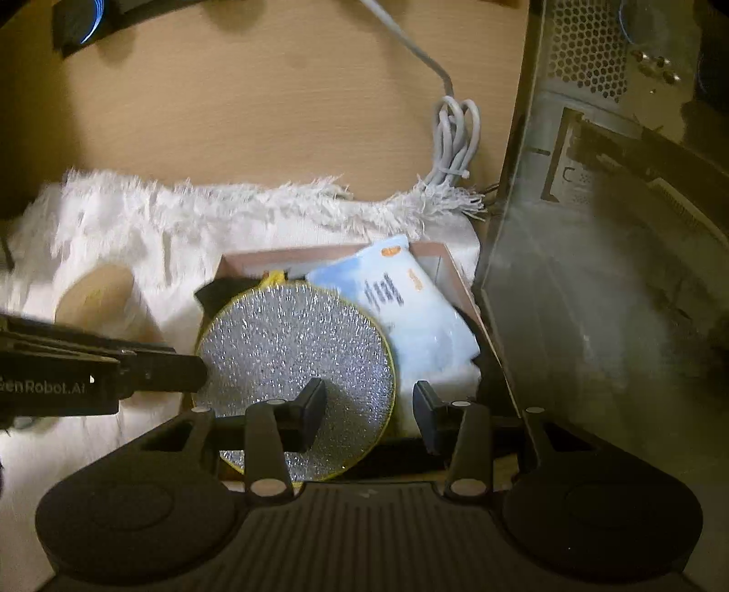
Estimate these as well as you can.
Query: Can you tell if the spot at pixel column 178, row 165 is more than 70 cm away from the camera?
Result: Nope
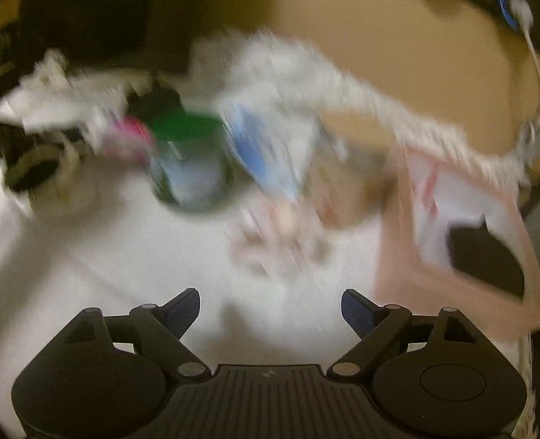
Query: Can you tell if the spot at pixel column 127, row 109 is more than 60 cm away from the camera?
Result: Nope
